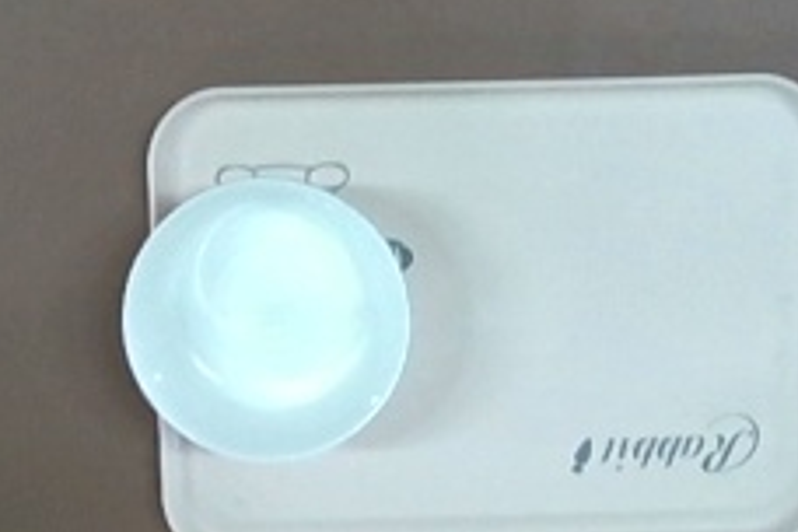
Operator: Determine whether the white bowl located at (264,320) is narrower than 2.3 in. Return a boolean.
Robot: false
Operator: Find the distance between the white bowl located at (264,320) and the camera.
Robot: 60.2 cm, roughly.
